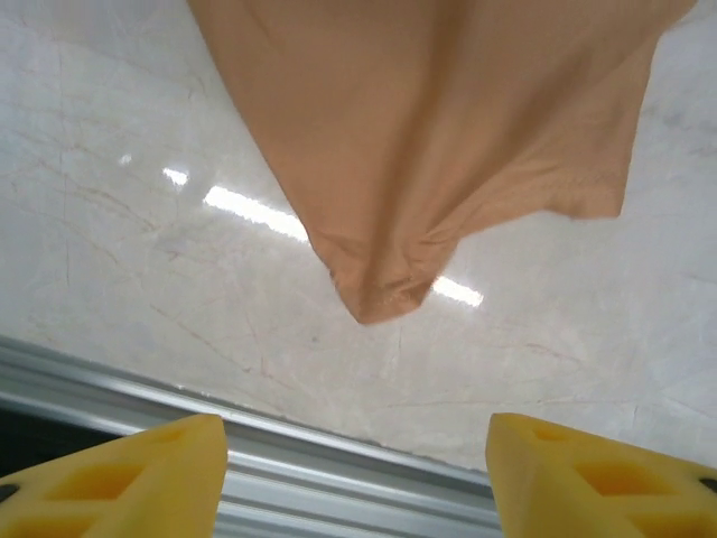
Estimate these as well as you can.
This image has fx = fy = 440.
Is the tan cloth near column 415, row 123 less than 20 centimetres from the gripper's fingertips? Yes
